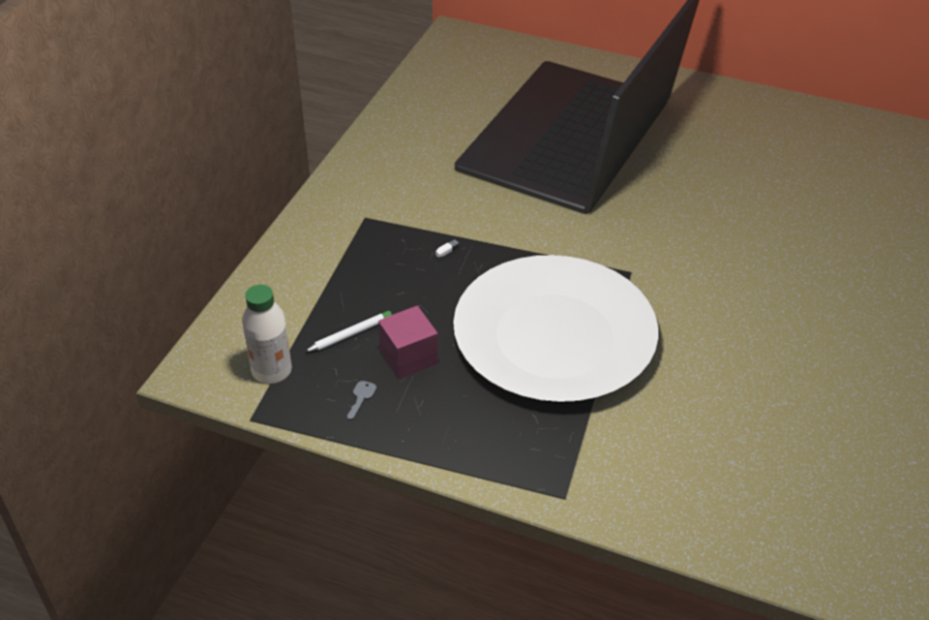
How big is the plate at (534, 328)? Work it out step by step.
True span: about 23.8 cm
Edges: (455, 328), (657, 328)
Apparent span = 657 - 455 = 202 px
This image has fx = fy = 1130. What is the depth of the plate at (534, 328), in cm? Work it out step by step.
Depth = focal length * true span / apparent span = 1130 * 23.8 / 202 = 133.1 cm
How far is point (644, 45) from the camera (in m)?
1.772
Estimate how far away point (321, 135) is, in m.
3.232
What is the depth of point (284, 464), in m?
2.399
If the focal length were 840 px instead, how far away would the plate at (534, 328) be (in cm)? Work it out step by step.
Depth = focal length * true span / apparent span = 840 * 23.8 / 202 = 99.0 cm
